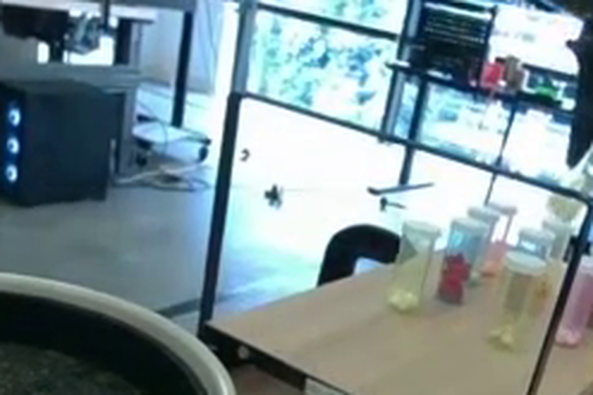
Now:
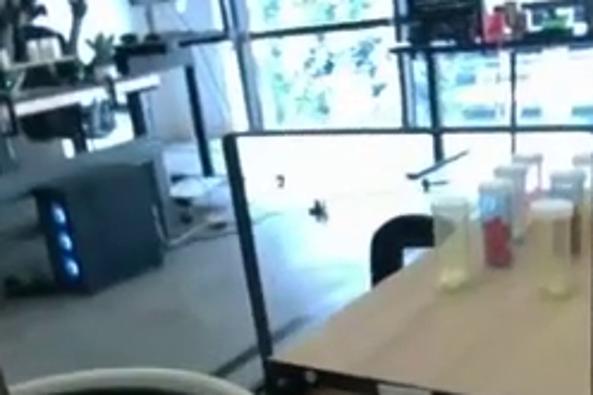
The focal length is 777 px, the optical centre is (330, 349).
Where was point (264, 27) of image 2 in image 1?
[272, 1]
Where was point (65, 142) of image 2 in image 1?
[41, 46]
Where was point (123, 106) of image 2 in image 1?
[111, 29]
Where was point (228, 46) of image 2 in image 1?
[233, 7]
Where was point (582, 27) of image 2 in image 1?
[570, 103]
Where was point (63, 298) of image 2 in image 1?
out of view
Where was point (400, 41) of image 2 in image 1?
[399, 60]
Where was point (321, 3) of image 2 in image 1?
out of view
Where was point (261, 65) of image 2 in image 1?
[259, 37]
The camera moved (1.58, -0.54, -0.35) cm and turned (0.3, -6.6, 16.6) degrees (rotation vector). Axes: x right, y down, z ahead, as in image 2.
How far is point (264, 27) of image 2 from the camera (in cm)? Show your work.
Same point in image 1: (272, 1)
Lens distortion: small
With the camera's turn undone = (272, 1) rotated by (-0.3, 6.6, -16.6) degrees = (265, 27)
Shift in x = 265 − 264 = 1 px, too small to triangulate
Estimated depth ≈ 400.0 cm
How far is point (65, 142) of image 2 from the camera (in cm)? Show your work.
Same point in image 1: (41, 46)
Lens distortion: small
With the camera's turn undone = (41, 46) rotated by (-0.3, 6.6, -16.6) degrees = (69, 141)
Shift in x = 69 − 65 = 4 px, too small to triangulate
Estimated depth ≈ 344.8 cm
